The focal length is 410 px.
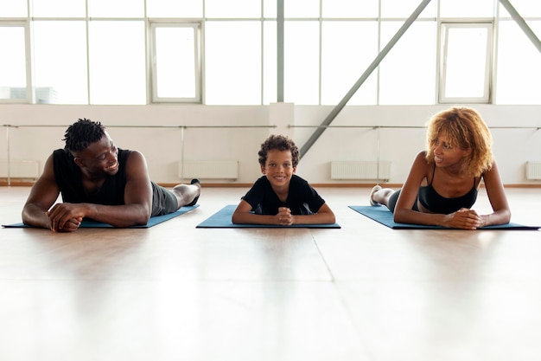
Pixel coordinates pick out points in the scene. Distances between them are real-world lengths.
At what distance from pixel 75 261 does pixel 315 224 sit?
1221 millimetres

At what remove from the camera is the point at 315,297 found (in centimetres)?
100

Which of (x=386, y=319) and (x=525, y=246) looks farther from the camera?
(x=525, y=246)

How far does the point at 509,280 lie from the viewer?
115 centimetres

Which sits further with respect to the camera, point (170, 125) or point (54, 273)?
point (170, 125)

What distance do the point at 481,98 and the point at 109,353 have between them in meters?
7.15

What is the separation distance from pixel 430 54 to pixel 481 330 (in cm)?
660

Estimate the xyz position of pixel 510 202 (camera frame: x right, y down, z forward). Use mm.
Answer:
(2299, 207, 3908)

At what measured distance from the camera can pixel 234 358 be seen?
677 mm

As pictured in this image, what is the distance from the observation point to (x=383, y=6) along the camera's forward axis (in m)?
6.50

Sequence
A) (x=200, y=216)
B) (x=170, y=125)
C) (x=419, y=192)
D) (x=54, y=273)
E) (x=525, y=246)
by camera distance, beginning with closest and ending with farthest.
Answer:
1. (x=54, y=273)
2. (x=525, y=246)
3. (x=419, y=192)
4. (x=200, y=216)
5. (x=170, y=125)

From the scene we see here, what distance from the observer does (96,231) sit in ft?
6.53

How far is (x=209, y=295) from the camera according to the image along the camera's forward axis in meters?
1.00

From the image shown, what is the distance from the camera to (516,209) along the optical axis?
3.22m

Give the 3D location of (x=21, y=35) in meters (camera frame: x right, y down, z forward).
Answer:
(-4.06, -2.36, 6.64)

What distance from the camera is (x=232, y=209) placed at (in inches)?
122

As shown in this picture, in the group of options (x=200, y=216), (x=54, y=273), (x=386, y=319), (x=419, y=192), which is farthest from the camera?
(x=200, y=216)

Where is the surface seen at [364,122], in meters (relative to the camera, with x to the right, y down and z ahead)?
(1.50, -0.93, 6.52)

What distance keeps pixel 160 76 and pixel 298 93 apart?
228 centimetres

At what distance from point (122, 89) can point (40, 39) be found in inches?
61.4

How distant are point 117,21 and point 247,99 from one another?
2.41 meters

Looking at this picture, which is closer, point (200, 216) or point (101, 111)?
point (200, 216)

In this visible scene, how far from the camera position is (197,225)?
7.45ft
